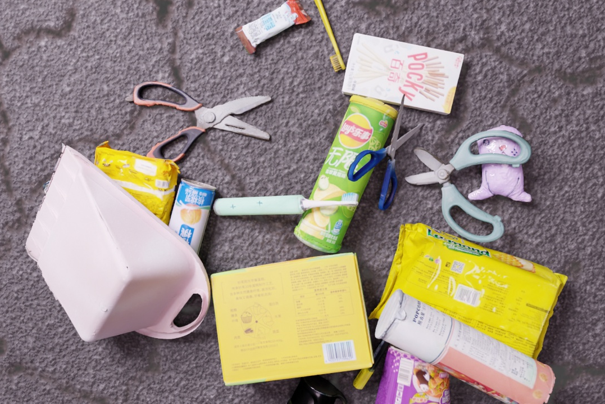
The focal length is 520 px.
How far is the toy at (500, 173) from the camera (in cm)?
72.6
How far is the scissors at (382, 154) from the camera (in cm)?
71.1
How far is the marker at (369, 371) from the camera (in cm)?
74.8
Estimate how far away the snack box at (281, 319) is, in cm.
73.5
